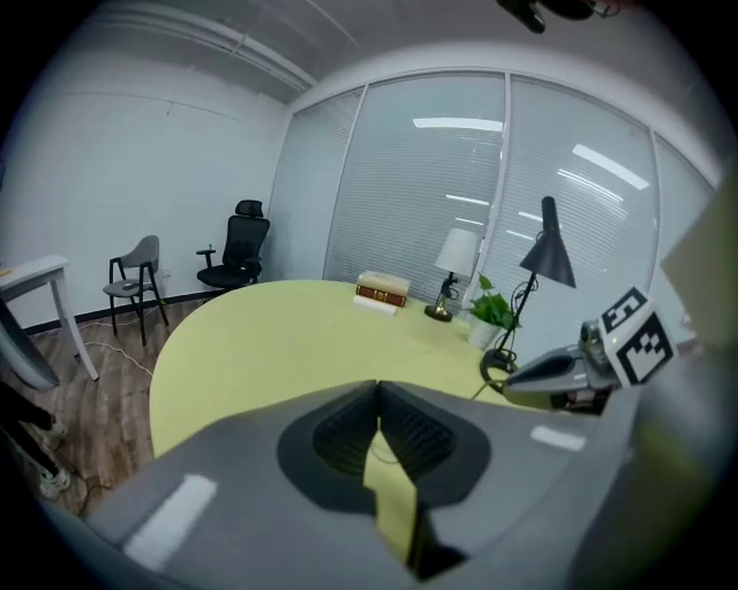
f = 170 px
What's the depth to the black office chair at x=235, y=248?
Somewhere near 158.4 cm.

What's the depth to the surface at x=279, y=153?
Somewhere near 162.8 cm.

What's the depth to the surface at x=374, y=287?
Somewhere near 74.9 cm.

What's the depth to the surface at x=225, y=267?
Somewhere near 156.6 cm.

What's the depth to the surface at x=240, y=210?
Somewhere near 152.4 cm.

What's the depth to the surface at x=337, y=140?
Somewhere near 117.8 cm.

